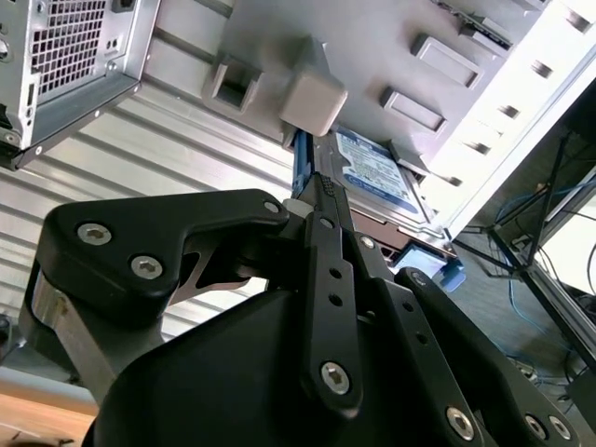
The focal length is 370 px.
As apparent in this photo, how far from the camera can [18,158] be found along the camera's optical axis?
0.18 m

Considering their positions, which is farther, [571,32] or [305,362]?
[571,32]

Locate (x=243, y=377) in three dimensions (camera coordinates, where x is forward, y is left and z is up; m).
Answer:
(0.066, 0.010, -0.028)

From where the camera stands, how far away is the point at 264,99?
1.057ft

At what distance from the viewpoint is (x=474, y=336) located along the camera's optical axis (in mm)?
102

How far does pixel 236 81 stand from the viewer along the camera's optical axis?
299 millimetres

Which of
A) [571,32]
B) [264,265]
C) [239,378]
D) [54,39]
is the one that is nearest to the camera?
[239,378]

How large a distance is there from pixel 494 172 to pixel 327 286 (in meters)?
0.34

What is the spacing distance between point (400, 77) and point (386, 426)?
11.58 inches

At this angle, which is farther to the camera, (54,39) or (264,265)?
(54,39)

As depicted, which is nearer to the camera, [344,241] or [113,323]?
[113,323]

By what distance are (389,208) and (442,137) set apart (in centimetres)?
14.8

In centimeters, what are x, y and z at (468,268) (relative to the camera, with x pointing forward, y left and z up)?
(148.8, -69.7, -19.5)

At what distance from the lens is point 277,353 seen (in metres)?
0.07

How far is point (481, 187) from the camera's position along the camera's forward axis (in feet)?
1.23

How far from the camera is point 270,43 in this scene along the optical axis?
0.30m

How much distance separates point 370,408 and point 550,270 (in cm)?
151.9

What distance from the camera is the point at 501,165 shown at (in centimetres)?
36.2

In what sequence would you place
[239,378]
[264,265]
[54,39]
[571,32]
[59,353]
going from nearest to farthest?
[239,378], [59,353], [264,265], [54,39], [571,32]

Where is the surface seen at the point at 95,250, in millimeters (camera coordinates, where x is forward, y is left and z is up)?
(73, 40, -6)

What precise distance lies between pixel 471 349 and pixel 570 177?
1.47 meters

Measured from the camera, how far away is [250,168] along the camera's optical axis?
36.5 cm

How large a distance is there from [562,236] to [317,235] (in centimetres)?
143.4
